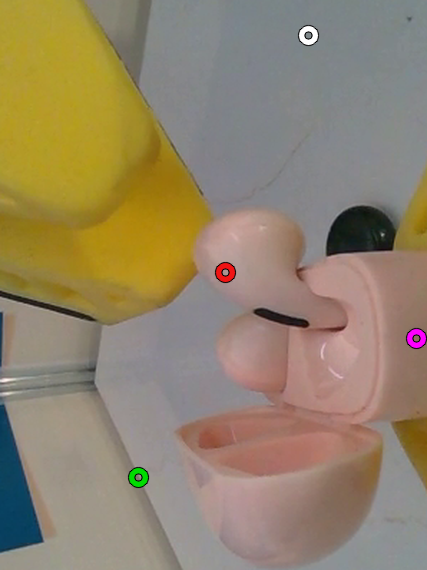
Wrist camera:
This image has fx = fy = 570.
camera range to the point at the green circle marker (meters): 0.75
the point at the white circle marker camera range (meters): 0.40
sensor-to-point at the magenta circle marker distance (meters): 0.06
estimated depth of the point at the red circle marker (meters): 0.07
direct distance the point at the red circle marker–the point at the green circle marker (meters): 0.73
